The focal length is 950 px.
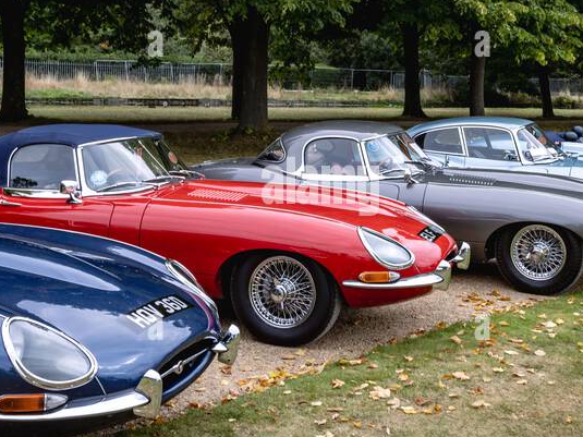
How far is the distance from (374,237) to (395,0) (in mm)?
14570

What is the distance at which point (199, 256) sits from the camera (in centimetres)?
715

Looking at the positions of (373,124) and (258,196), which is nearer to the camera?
(258,196)

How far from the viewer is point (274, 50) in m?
40.6

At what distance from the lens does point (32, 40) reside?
46266 mm

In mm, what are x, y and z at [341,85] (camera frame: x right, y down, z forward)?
(2994, -7875, 56569)

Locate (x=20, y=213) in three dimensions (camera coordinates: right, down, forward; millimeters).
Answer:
(-2133, -41, 7567)

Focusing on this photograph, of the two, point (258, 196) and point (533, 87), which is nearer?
point (258, 196)

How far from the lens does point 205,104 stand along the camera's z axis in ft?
148

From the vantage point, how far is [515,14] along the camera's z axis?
1998cm

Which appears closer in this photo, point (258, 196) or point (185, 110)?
point (258, 196)

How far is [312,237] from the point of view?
6.85 metres

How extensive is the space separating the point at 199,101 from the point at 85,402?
41.6m

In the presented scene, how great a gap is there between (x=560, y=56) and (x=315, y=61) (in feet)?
139

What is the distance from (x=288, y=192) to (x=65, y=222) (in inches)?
73.0

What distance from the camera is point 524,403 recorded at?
5909mm

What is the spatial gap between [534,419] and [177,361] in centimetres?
226

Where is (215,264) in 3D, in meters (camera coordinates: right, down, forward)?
(-0.57, 0.34, 7.12)

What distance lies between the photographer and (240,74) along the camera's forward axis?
2405cm

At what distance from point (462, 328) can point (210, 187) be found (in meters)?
2.37

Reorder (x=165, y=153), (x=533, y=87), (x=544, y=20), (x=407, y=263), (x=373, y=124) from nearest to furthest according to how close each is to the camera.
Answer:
(x=407, y=263), (x=165, y=153), (x=373, y=124), (x=544, y=20), (x=533, y=87)

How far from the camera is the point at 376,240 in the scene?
6904 millimetres

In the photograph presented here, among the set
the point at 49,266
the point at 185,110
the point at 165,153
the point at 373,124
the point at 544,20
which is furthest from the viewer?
the point at 185,110
